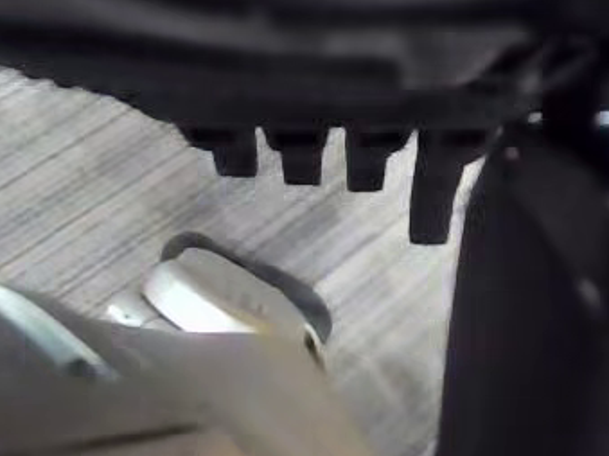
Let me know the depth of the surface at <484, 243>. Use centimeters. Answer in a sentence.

The surface at <484, 243> sits 6.0cm from the camera.

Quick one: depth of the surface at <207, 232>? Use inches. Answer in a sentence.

The surface at <207, 232> sits 24.6in from the camera.

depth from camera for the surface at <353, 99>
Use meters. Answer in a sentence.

Looking through the camera, the surface at <353, 99> is about 0.061m away.

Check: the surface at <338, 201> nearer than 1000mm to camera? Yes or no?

yes

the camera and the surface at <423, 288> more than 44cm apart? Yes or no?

yes

